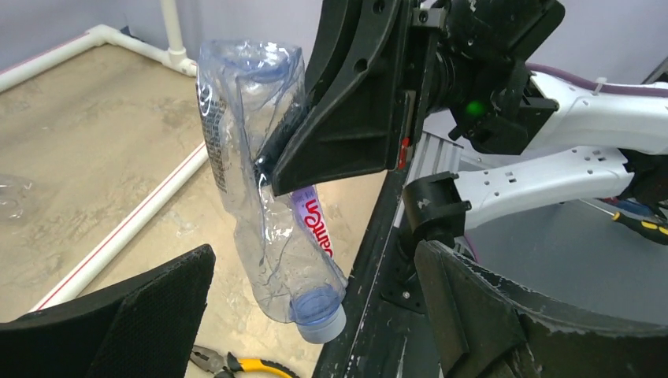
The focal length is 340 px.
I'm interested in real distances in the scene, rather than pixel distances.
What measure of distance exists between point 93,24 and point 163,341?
879mm

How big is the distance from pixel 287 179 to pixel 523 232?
1.837 feet

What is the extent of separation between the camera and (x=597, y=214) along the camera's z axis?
66.3 centimetres

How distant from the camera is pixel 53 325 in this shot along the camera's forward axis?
63 millimetres

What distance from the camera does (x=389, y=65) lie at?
18.6 cm

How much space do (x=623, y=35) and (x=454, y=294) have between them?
59.4 centimetres

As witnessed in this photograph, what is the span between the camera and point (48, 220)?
1.514 feet

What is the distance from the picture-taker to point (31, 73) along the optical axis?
0.62m

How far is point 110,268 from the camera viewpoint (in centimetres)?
43.8

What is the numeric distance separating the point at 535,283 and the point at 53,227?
2.343ft

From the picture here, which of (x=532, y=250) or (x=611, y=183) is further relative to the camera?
(x=532, y=250)

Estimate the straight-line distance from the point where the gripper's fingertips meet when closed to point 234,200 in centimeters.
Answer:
5.6

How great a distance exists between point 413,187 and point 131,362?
0.39m

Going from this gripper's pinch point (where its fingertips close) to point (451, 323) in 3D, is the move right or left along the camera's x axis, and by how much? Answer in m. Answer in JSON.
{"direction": "right", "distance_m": 0.044}

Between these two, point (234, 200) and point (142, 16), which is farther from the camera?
point (142, 16)

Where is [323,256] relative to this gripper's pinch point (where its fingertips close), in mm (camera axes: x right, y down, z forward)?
(-2, 15, 56)

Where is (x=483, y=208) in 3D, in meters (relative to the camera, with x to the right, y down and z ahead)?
(0.175, 0.021, 0.408)

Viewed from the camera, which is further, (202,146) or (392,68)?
(202,146)

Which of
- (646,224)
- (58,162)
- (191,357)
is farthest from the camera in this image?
(646,224)

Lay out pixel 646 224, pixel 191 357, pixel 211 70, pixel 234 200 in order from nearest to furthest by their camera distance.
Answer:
1. pixel 211 70
2. pixel 234 200
3. pixel 191 357
4. pixel 646 224

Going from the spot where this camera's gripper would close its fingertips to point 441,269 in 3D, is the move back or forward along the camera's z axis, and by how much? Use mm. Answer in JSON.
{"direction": "back", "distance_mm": 28}

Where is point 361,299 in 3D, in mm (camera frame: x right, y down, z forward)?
(32, 152, 474)

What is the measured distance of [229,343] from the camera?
41.0 cm

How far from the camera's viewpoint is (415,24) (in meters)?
0.18

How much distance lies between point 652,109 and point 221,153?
15.59 inches

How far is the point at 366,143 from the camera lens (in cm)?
20.4

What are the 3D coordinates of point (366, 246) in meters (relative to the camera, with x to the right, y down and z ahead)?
(0.045, 0.087, 0.533)
